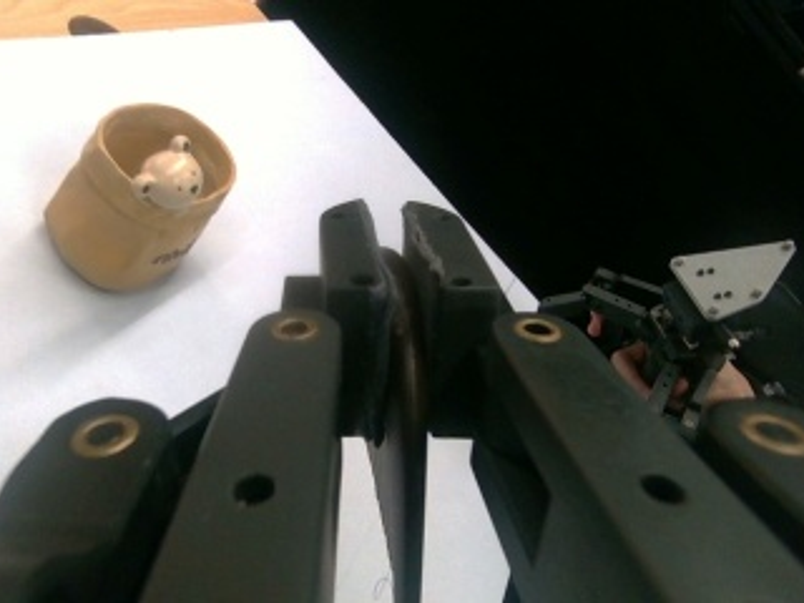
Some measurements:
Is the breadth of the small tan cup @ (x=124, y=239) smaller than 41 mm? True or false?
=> False.
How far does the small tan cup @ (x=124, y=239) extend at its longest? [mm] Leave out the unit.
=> 105
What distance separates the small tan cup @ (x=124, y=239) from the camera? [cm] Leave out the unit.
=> 27.7
